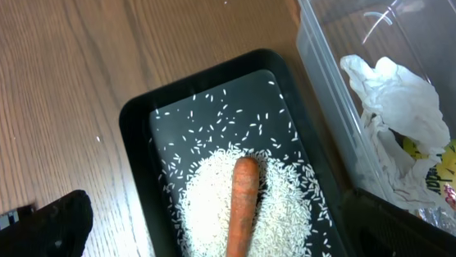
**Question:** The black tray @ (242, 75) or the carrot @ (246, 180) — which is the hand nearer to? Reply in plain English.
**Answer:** It's the carrot that's closer.

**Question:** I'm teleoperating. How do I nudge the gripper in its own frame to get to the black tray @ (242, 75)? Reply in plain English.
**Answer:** Move the gripper 1.3 inches right, 1.1 inches down and 8.9 inches forward.

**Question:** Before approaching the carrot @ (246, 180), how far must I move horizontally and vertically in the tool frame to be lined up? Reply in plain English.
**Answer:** To center the carrot @ (246, 180) on the tool axis, the gripper moves 1.3 inches right and 4.2 inches down.

